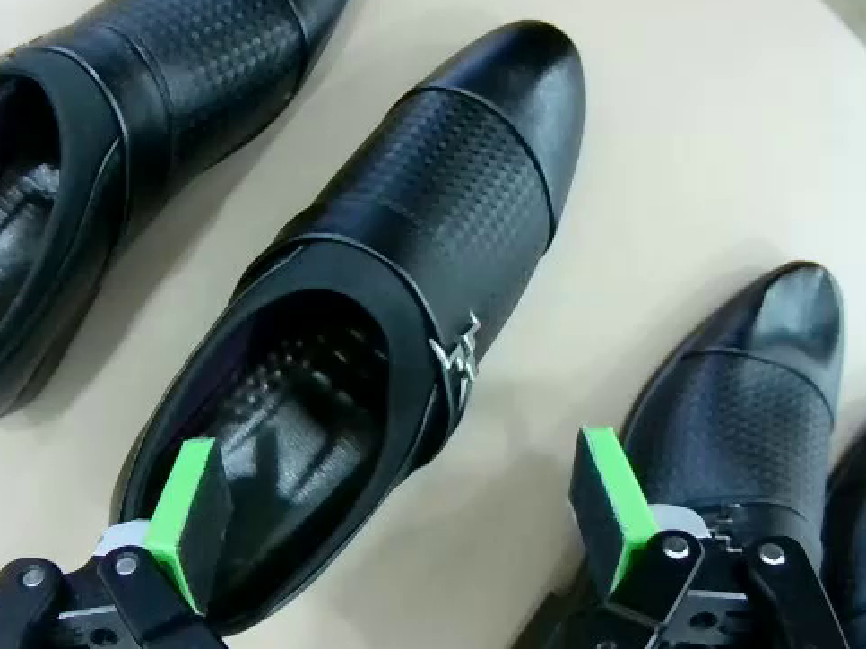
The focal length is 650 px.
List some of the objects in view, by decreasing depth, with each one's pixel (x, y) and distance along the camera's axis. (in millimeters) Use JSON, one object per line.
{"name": "black leather shoe", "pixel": [736, 425], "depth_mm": 226}
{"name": "black leather shoe", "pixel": [345, 355], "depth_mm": 182}

